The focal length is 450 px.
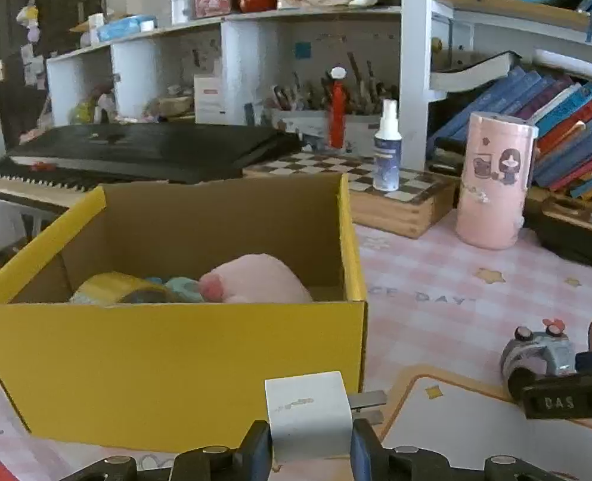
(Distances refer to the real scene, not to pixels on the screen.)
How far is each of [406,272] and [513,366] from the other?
0.634 ft

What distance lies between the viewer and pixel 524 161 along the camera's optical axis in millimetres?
462

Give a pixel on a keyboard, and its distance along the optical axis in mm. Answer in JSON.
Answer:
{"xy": [133, 155], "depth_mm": 818}

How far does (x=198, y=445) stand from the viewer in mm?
248

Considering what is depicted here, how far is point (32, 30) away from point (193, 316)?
2.020 metres

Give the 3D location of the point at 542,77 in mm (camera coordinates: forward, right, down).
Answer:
(571, 363, -264)

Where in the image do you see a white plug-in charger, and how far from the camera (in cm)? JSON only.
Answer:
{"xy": [307, 418], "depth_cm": 12.2}

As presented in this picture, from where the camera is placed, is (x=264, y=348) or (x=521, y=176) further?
(x=521, y=176)

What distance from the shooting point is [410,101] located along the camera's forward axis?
620mm

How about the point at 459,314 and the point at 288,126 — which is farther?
the point at 288,126

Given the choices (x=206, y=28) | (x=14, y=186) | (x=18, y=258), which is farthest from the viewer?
(x=206, y=28)

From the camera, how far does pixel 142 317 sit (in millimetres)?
206

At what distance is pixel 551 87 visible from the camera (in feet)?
1.858

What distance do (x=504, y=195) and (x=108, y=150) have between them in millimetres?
765

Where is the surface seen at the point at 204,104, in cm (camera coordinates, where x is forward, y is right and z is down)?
(96.3, -20.6, -31.3)

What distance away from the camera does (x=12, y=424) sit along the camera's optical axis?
0.373 m

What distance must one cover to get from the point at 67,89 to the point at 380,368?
138.3 cm

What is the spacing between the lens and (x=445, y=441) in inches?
10.07

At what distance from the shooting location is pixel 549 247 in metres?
0.512

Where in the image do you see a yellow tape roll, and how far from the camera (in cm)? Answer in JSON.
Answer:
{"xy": [116, 288], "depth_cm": 29.0}

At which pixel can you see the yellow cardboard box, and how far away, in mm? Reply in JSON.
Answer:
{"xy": [169, 365], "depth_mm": 218}

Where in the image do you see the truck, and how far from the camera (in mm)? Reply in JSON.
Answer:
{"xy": [539, 356], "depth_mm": 277}

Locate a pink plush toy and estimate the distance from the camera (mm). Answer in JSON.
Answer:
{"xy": [256, 281], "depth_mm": 306}
